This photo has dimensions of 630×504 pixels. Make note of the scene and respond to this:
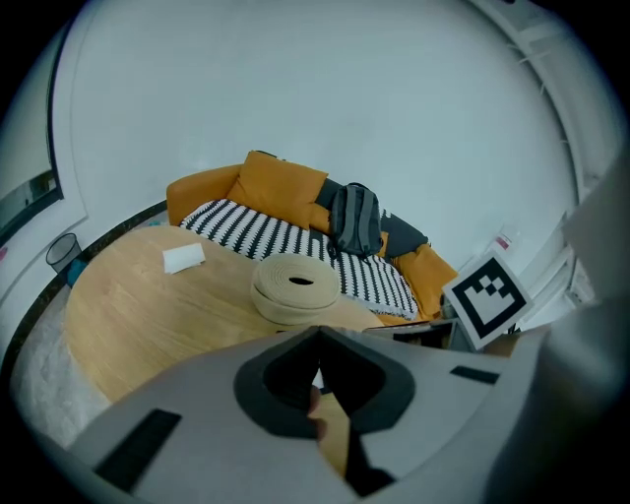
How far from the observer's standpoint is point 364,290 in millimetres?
711

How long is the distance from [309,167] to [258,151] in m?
0.402

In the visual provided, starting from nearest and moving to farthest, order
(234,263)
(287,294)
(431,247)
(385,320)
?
(287,294) < (234,263) < (385,320) < (431,247)

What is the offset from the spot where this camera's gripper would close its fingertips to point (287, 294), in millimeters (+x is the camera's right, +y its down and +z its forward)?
(-71, 41, 214)

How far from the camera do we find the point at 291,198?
0.823m

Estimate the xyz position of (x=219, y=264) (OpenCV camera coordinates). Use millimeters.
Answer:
(-288, 34, 396)

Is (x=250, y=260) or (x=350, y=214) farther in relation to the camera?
(x=350, y=214)

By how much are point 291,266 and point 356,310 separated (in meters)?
0.280

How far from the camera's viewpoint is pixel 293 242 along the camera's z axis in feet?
2.421

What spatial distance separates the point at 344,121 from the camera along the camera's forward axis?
764 millimetres

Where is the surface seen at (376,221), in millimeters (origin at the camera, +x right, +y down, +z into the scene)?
(399, -204, 922)

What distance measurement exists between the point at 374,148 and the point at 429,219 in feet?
2.345

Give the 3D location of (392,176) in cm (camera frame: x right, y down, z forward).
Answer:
(54.1, -54.1, 91.4)

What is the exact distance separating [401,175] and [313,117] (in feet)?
2.356

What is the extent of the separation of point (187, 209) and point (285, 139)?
0.767m

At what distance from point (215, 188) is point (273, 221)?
1.230ft

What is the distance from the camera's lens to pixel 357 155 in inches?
34.40

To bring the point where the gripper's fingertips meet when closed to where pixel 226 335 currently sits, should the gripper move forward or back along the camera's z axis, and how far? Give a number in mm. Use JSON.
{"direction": "forward", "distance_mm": 167}

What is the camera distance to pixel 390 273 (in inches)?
36.01

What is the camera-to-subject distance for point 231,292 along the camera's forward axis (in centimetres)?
35.5

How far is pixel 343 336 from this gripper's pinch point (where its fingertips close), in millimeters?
24

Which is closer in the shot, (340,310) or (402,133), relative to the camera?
(340,310)

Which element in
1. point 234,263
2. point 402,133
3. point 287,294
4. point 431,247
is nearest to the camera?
point 287,294

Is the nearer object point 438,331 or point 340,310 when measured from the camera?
point 438,331

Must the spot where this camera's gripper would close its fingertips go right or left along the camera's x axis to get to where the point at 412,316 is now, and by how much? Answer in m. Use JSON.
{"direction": "right", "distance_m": 0.541}

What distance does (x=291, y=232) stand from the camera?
31.27 inches

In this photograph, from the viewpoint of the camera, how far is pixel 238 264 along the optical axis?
42.8 cm
